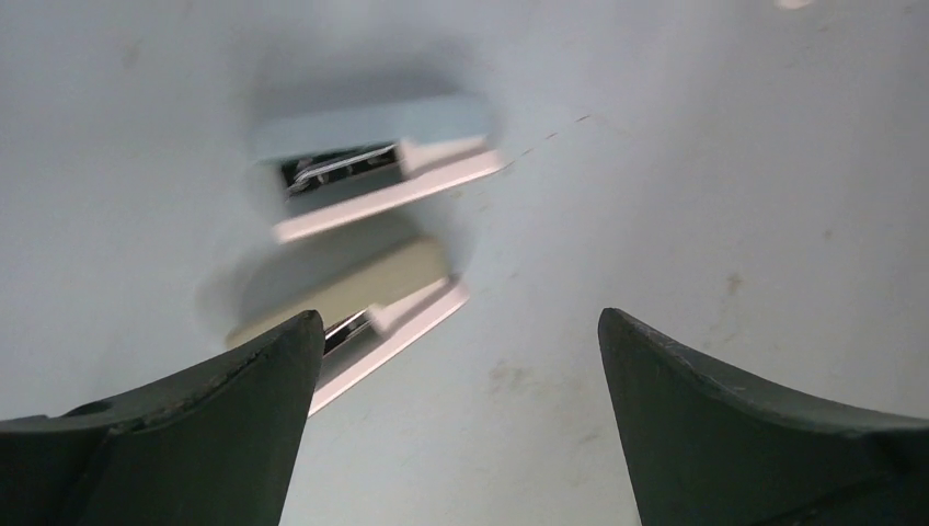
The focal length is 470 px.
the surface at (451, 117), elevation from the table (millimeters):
26
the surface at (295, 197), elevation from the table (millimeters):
22
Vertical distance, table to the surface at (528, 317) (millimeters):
0
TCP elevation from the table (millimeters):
92
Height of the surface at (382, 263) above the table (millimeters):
27
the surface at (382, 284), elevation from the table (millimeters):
27
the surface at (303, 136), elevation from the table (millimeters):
26
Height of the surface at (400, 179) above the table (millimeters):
25
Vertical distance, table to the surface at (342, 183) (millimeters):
24
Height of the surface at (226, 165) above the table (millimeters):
0
